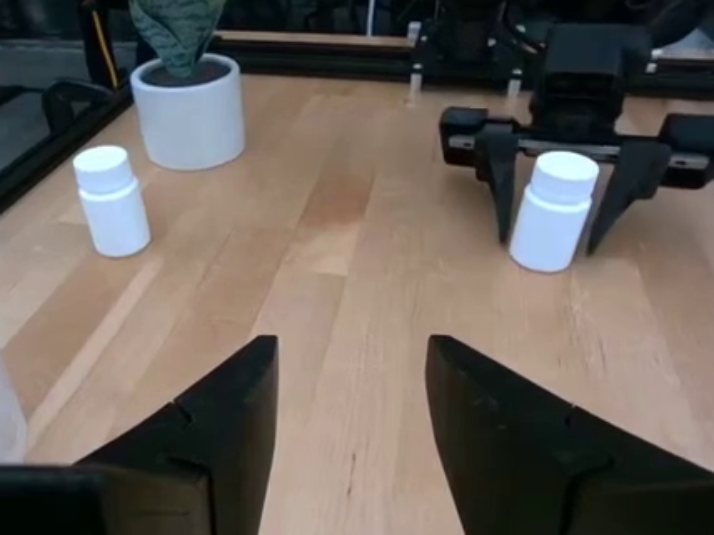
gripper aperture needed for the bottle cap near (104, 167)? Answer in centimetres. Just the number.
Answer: 3.4
